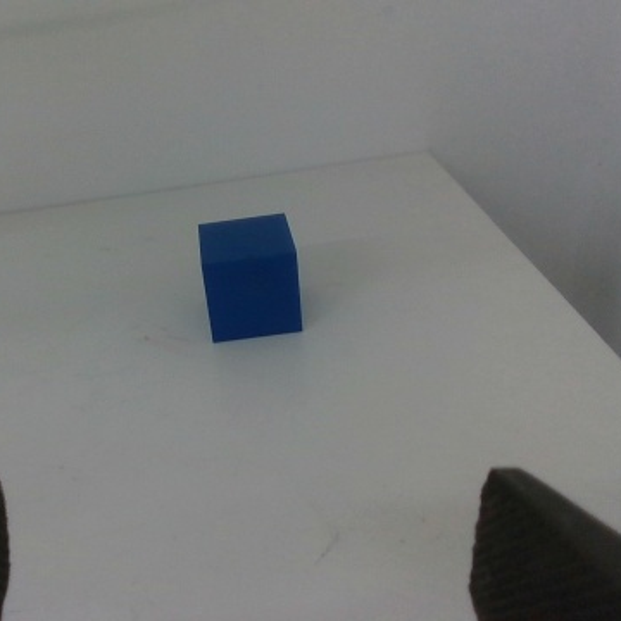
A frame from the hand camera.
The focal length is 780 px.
the blue cube left-right offset relative to the gripper = Right 0.7 inches.
end effector advance needed to reach the blue cube = 11.7 inches.
